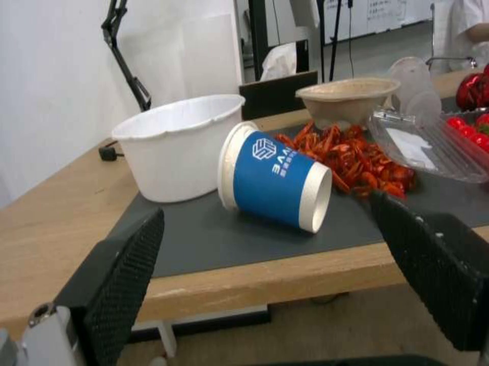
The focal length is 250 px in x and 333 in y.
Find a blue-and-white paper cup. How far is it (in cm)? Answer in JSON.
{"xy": [272, 181], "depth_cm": 26.6}
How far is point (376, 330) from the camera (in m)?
1.07
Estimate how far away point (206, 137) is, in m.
0.36
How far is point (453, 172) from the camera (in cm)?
27.6
